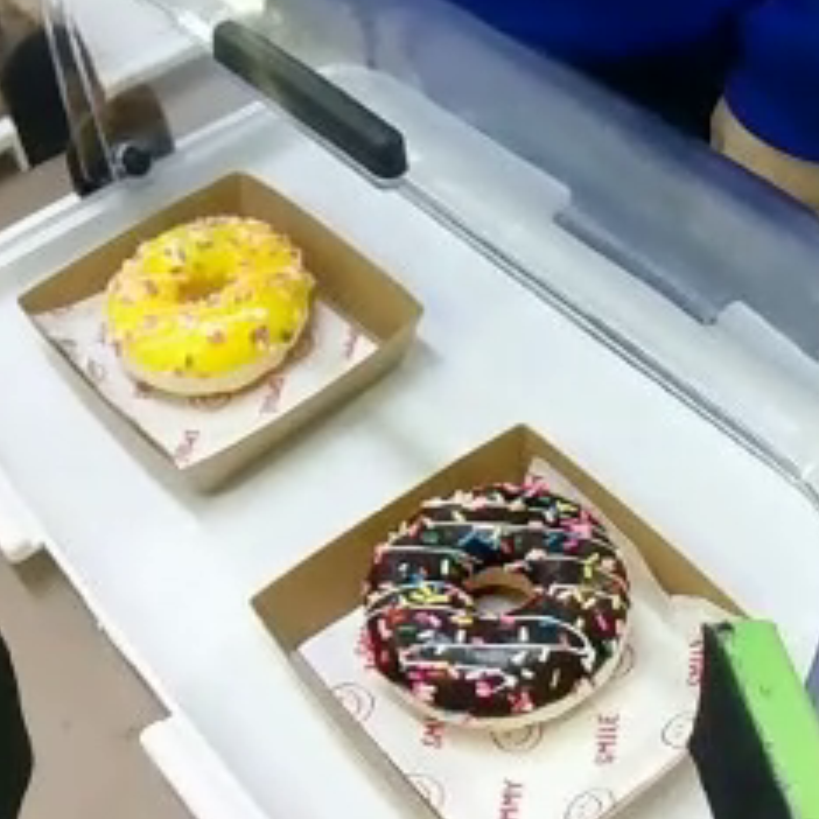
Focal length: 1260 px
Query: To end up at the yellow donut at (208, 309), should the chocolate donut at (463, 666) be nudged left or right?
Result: left
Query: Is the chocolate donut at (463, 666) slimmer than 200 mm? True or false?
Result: true
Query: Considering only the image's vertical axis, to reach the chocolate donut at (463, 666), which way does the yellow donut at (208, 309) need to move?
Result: down
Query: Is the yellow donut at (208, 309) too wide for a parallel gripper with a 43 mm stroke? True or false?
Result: true
